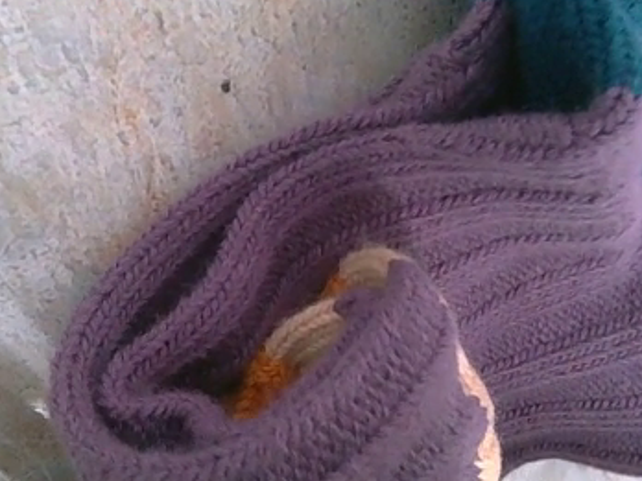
[INFO] farther one between the point at column 559, row 419 and the point at column 76, row 198: the point at column 559, row 419
[INFO] farther from camera (the point at column 515, row 104 vs the point at column 190, row 395): the point at column 515, row 104
[INFO] further back: the point at column 604, row 212 or the point at column 310, row 448: the point at column 604, row 212
[INFO] camera range to the point at column 290, row 223: 3.3 inches
[INFO] direct distance the point at column 310, row 448–the point at column 559, row 419: 2.8 inches
